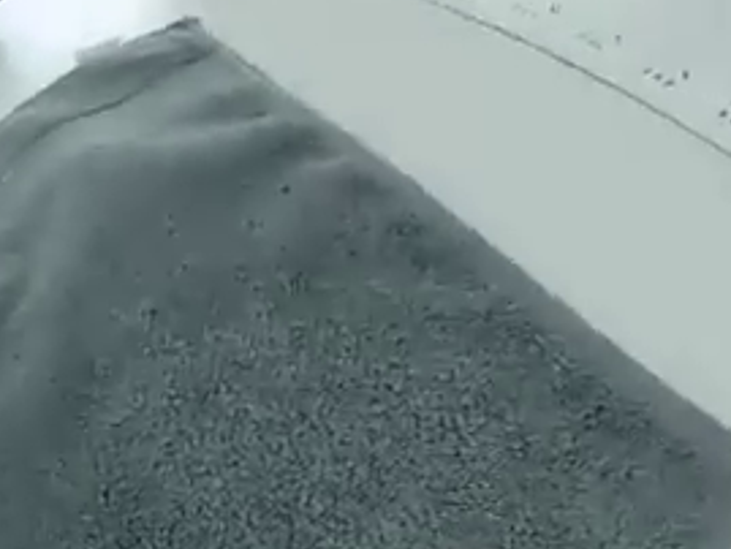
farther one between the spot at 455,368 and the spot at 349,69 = the spot at 349,69
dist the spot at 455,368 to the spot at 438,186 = 3.1 in
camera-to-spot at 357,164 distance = 7.5 in
